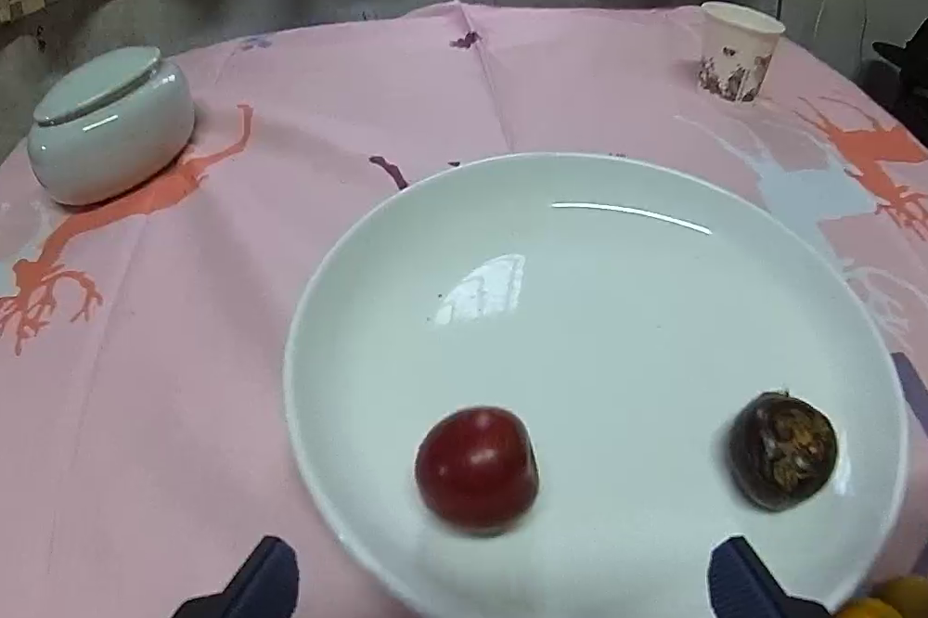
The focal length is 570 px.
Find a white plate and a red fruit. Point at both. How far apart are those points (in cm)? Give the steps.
White plate: at (594, 279), depth ≈ 27.2 cm
Red fruit: at (475, 470), depth ≈ 17.4 cm
Gap across the image ≈ 9.4 cm
Depth gap = 27.2 − 17.4 = 9.8 cm
Straight-line distance = √(gap across the image² + depth gap²) = √(9.4² + 9.8²) = 13.6 cm
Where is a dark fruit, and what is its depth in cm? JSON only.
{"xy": [782, 450], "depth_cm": 18.7}
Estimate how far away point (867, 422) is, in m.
0.21
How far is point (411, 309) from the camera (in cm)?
25.1
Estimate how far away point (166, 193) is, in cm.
32.3
